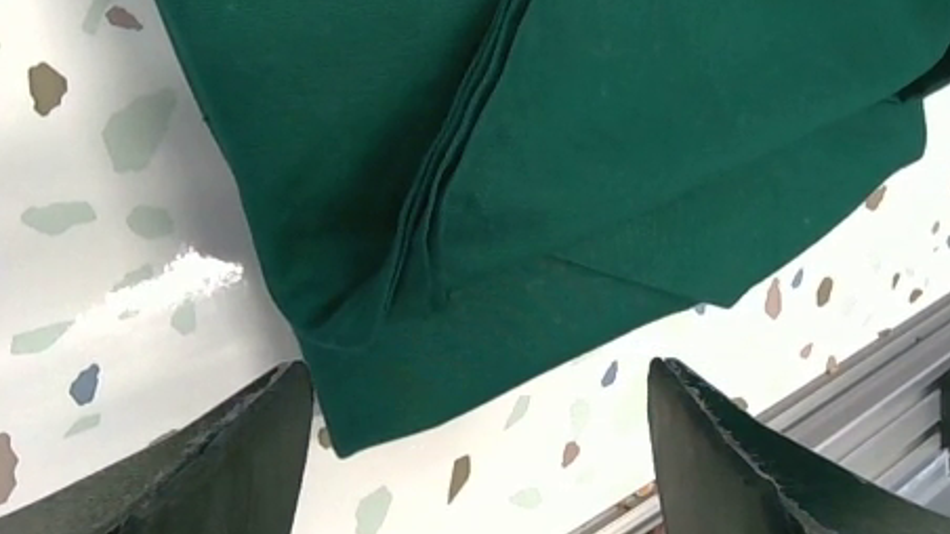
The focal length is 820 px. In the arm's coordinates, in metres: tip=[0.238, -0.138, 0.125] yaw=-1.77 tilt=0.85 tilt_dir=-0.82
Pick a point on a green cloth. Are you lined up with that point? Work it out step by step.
Green cloth: at (547, 53)
Spot straight below the gripper: (344, 291)
Gap right in the image ≈ 0.058 m
Gap up in the image ≈ 0.059 m
Image right, in the arm's axes = (cos(yaw), sin(yaw)) = (cos(-1.77), sin(-1.77)) = (-0.198, -0.980)
Image up, in the arm's axes = (-sin(yaw), cos(yaw)) = (0.980, -0.198)
Move = gap right × image right + gap up × image up = 0.058 × (-0.198, -0.980) + 0.059 × (0.980, -0.198) = (0.046, -0.069) m
Target = tip + move = (0.238, -0.138) + (0.046, -0.069) = (0.284, -0.207) m
Distance to move = √(0.046² + (-0.069)²) = 0.083 m
Lined up (within 0.02 m)? 0.083 ≥ 0.02, so no
